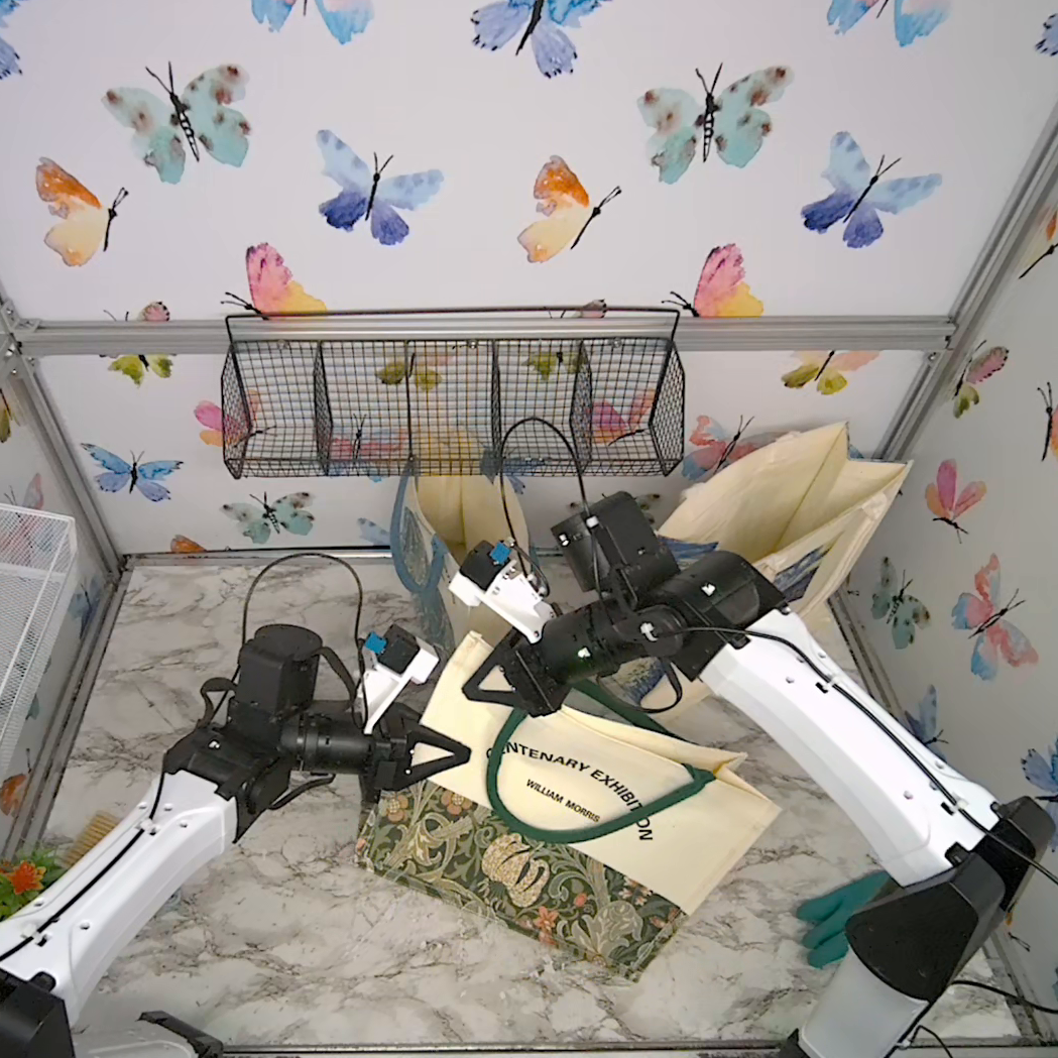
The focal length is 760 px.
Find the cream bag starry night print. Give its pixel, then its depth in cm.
(805, 492), 107.2 cm
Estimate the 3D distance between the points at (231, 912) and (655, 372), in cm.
83.9
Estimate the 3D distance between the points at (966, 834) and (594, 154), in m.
0.763
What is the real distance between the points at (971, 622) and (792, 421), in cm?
34.9
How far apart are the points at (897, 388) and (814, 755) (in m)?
0.786
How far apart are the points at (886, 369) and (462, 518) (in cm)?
60.9
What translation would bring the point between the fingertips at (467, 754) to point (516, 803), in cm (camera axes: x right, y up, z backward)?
5.0, -5.3, -3.1
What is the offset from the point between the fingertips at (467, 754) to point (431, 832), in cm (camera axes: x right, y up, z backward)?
-3.4, -7.5, -0.6
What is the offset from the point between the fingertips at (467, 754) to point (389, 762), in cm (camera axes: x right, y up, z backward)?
-6.9, 0.4, 6.6
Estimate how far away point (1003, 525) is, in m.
0.961
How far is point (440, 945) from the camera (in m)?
0.855
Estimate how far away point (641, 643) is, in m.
0.542
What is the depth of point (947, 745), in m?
1.016
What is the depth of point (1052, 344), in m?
0.895
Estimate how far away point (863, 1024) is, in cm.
58.3
